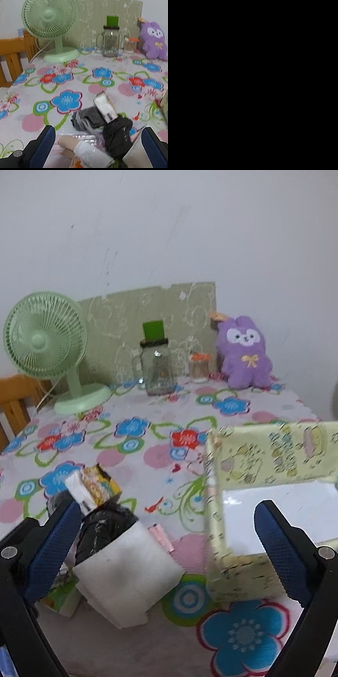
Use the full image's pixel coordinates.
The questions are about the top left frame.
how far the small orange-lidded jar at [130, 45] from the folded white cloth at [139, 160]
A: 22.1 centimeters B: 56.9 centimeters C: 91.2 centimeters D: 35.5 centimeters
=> B
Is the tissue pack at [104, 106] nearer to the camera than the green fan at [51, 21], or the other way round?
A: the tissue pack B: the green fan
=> A
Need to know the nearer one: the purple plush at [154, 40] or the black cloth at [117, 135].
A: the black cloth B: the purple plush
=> A
